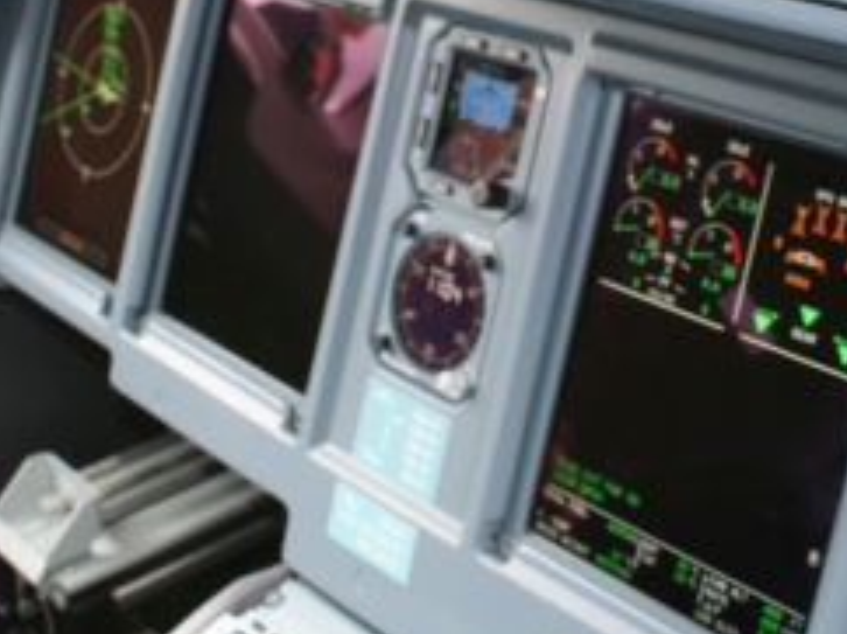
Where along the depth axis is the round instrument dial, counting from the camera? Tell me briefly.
86.2 cm.
